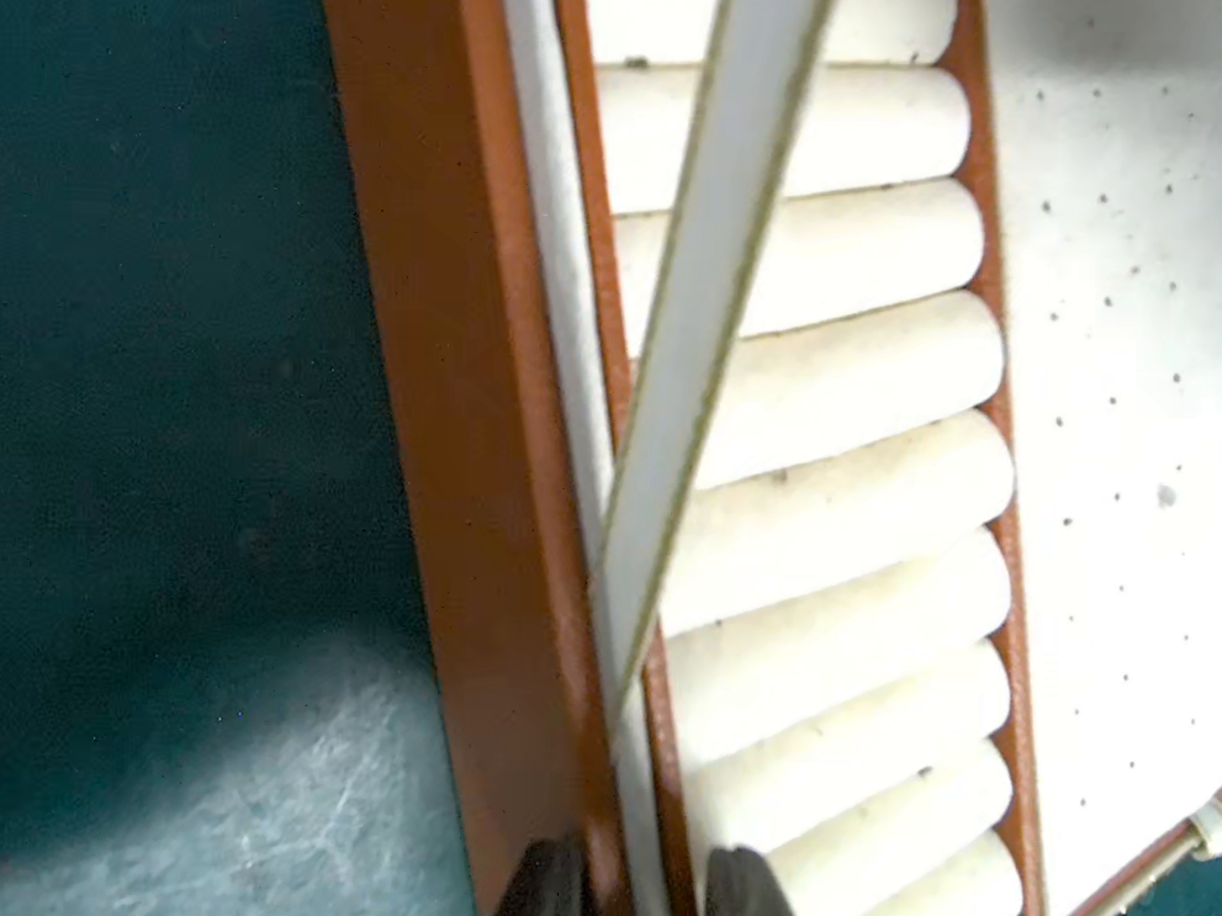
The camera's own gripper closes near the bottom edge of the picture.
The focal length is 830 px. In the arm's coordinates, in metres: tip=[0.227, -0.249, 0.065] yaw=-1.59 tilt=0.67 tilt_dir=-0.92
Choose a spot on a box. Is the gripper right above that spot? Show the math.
Box: pixel (382, 222)
Going straight down, the gripper lands at: (654, 896)
Error right in the picture ≈ -0.019 m
Error up in the picture ≈ 0.075 m
Picture right, in the arm's axes = (cos(yaw), sin(yaw)) = (cos(-1.59), sin(-1.59)) = (-0.019, -1.000)
Picture up, in the arm's axes = (-sin(yaw), cos(yaw)) = (1.000, -0.019)
Move = error right × picture right + error up × picture up = -0.019 × (-0.019, -1.000) + 0.075 × (1.000, -0.019) = (0.075, 0.018) m
Goal = tip + move = (0.227, -0.249) + (0.075, 0.018) = (0.302, -0.231) m
Length of the move = √(0.075² + 0.018²) = 0.077 m
Lined up (within 0.02 m)? 0.077 ≥ 0.02, so no
